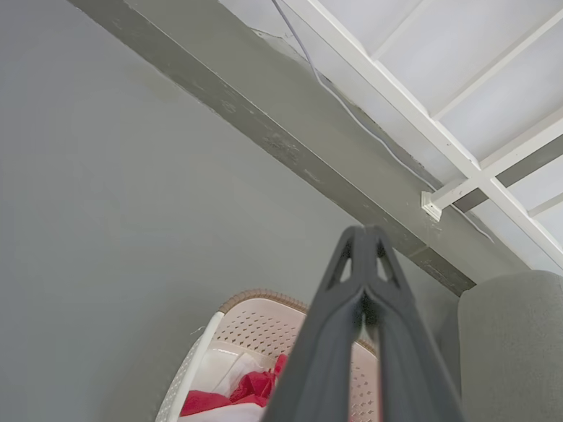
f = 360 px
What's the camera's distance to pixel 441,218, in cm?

94.8 centimeters

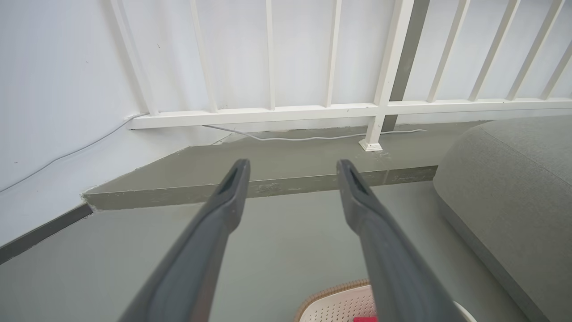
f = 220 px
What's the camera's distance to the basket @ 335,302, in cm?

40.0 centimeters

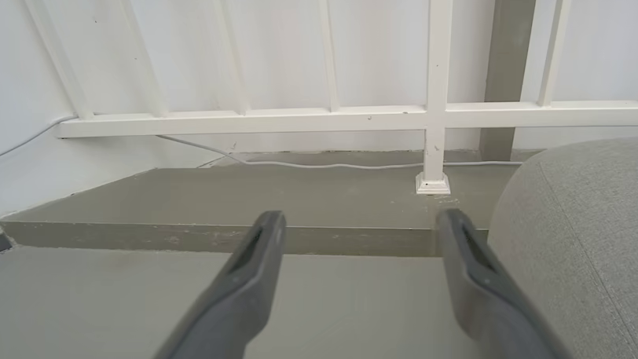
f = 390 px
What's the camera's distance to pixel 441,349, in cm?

57.9 centimeters

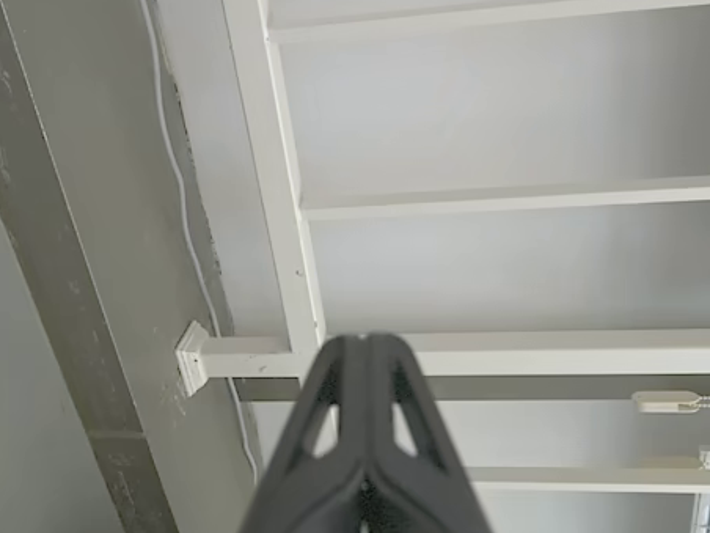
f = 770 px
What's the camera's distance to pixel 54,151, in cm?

71.4 centimeters

